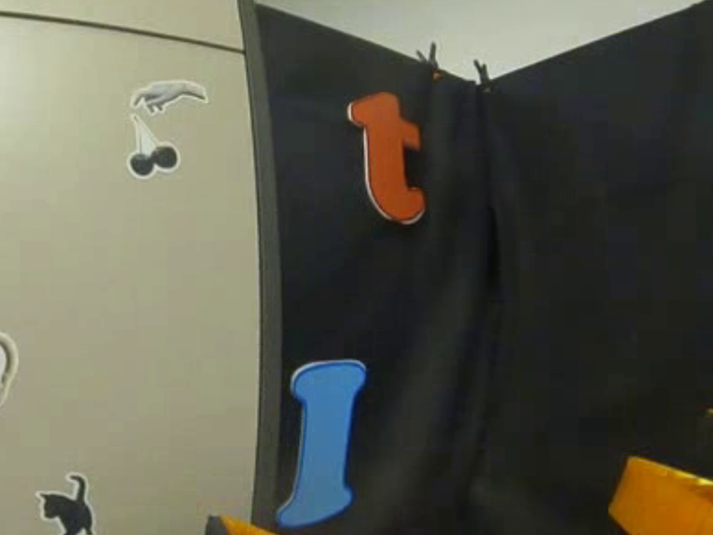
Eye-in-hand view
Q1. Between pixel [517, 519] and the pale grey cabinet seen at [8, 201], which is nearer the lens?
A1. pale grey cabinet seen at [8, 201]

